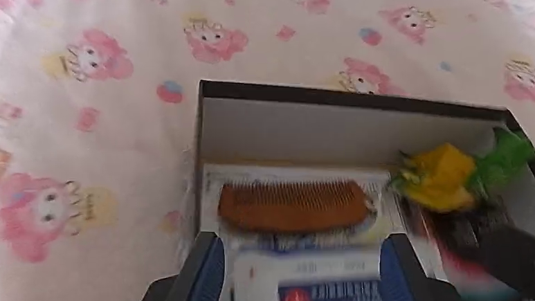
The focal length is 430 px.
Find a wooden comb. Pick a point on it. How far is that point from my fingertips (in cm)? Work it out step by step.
Where the fingertips would meet: pixel (297, 245), depth ≈ 13.1 cm
Wooden comb: pixel (291, 207), depth ≈ 33.0 cm
Ahead = object depth − fingertip depth = 33.0 − 13.1 = 19.9 cm
Right of the fingertips ≈ -0.5 cm
Down from the fingertips ≈ 2.2 cm
Straight-line distance = √(ahead² + right² + down²) = √(19.9² + (-0.5)² + 2.2²) = 20.0 cm
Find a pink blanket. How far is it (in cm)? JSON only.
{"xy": [44, 4], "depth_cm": 44.4}
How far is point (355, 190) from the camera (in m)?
0.358
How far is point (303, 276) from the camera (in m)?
0.266
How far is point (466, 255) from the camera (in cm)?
33.4
